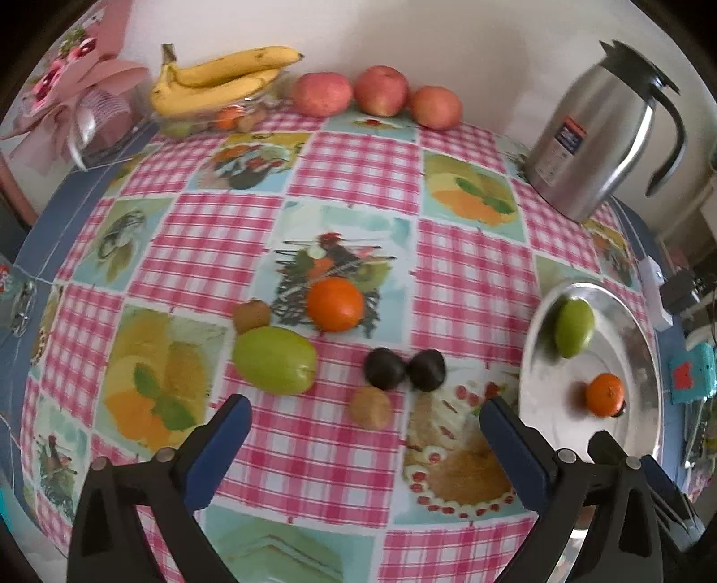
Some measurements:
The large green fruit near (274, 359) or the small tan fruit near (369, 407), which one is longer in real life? large green fruit
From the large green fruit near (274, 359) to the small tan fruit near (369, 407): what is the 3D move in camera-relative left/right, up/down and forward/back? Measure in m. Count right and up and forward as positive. [+0.051, -0.028, +0.007]
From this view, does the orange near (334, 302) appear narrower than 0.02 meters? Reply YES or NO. NO.
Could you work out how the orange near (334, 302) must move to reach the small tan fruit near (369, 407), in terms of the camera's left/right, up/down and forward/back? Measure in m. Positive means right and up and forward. [+0.021, -0.060, -0.016]
